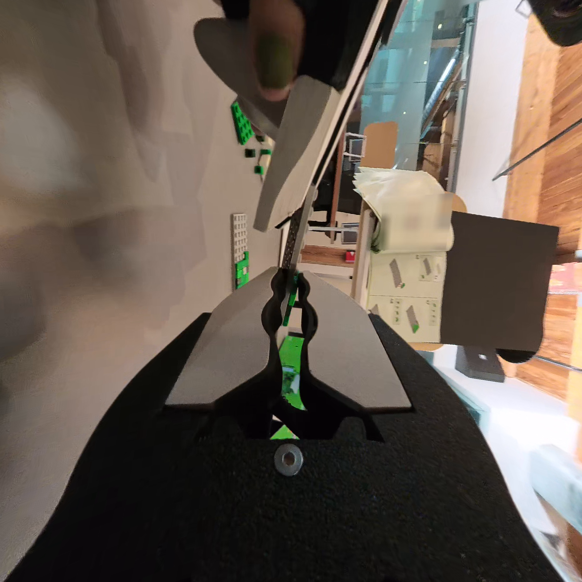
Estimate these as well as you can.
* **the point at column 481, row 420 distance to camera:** 240.9 cm
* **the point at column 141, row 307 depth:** 13.7 cm
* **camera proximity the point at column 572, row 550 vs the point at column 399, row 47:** The point at column 572, row 550
